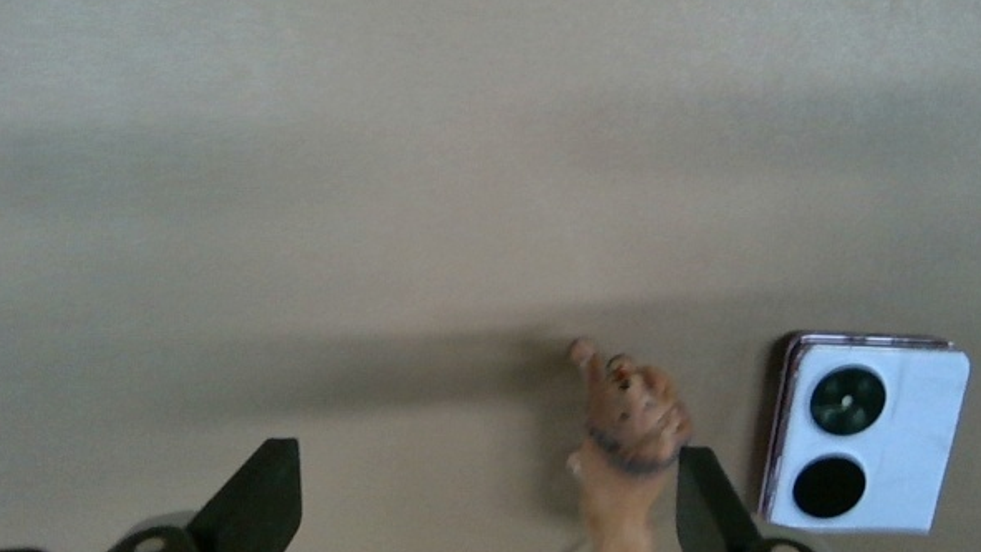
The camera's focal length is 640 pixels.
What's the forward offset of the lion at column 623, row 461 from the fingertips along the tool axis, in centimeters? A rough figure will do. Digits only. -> 4
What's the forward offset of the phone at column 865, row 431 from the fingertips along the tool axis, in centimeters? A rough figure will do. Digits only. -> 9
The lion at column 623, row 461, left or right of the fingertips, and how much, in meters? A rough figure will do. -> right 0.04
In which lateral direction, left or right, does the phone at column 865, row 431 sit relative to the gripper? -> right
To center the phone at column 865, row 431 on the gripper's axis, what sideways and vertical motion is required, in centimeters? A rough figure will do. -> right 15 and down 2
